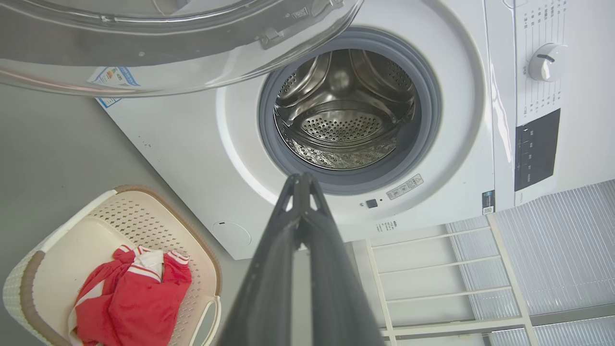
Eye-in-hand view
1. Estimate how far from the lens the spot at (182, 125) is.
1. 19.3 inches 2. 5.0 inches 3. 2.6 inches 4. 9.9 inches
1
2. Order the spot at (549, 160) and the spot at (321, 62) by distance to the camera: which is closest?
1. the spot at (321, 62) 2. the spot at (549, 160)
2
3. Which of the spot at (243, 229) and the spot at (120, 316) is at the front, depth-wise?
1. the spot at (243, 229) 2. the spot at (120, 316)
2
